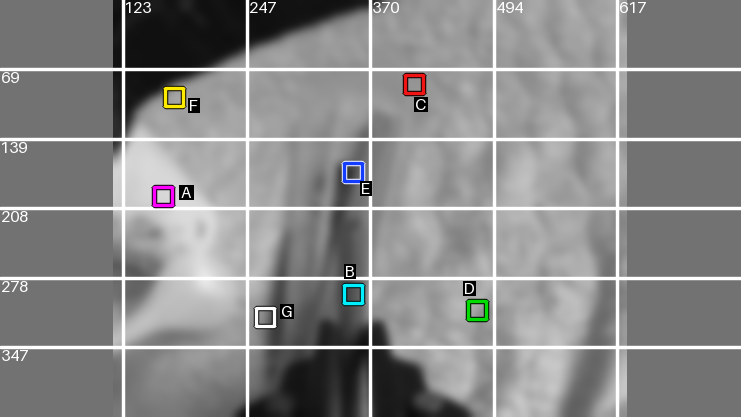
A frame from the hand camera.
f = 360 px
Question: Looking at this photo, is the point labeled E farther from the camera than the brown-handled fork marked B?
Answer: yep

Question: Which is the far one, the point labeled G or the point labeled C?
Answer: the point labeled C

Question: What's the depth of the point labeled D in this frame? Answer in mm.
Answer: 162mm

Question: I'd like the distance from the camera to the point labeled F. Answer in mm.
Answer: 356mm

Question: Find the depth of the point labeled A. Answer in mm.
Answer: 224mm

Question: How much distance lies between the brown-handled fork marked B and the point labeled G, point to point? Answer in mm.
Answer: 111mm

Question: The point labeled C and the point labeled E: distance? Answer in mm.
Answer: 80mm

